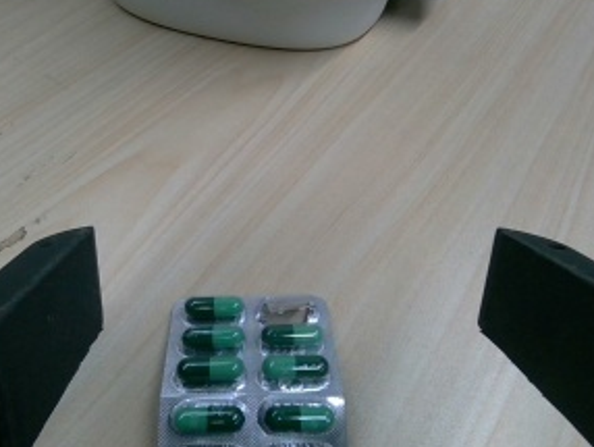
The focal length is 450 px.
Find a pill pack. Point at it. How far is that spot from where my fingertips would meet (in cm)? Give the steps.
Where the fingertips would meet: pixel (289, 248), depth: about 11.4 cm
Pill pack: pixel (252, 379), depth: about 15.1 cm
Ahead = object depth - fingertip depth = 15.1 - 11.4 = 3.7 cm
Right of the fingertips: about -0.9 cm
Down from the fingertips: about 4.7 cm
Distance = sqrt(ahead^2 + right^2 + down^2) = sqrt(3.7^2 + (-0.9)^2 + 4.7^2) = 6.0 cm
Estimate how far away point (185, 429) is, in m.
0.139
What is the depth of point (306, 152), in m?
0.217
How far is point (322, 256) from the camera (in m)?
0.186
